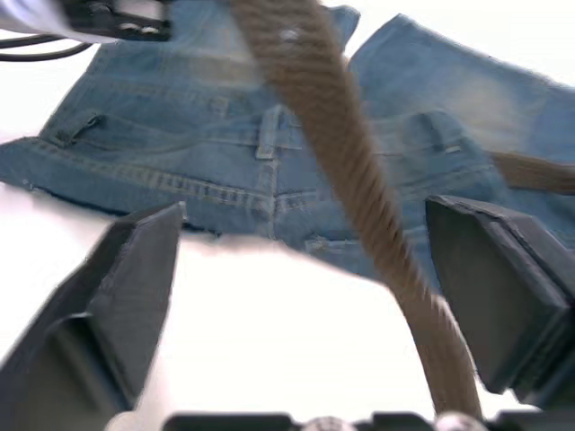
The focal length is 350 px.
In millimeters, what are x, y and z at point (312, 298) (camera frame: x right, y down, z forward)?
(18, 62, 250)

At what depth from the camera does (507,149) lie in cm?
33.7

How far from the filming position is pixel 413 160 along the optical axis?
31.4cm

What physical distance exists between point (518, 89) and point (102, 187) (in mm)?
442

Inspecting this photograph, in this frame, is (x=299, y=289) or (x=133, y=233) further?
(x=299, y=289)

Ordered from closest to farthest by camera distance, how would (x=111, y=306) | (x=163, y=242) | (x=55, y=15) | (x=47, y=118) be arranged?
1. (x=111, y=306)
2. (x=163, y=242)
3. (x=55, y=15)
4. (x=47, y=118)

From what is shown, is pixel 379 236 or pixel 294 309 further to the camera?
pixel 294 309

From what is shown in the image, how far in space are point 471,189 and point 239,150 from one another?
19.0 centimetres

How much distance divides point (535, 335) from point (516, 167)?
0.975 ft

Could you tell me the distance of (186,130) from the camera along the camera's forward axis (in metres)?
0.320

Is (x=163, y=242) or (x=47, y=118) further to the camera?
(x=47, y=118)

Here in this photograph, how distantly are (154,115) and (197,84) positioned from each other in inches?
2.53

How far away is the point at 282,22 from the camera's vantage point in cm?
8.4

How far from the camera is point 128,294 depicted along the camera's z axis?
0.068m

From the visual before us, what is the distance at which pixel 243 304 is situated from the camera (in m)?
0.246

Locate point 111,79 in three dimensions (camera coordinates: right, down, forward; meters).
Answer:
(-0.185, -0.140, 0.370)

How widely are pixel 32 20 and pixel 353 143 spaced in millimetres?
179

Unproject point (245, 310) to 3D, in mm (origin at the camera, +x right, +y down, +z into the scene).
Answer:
(-28, 68, 244)

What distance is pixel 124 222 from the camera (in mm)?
79

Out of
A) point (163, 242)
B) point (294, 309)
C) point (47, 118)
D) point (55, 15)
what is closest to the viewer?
point (163, 242)

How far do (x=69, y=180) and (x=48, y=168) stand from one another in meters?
0.023

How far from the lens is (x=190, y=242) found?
271 mm

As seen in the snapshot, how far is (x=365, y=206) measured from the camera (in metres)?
0.097
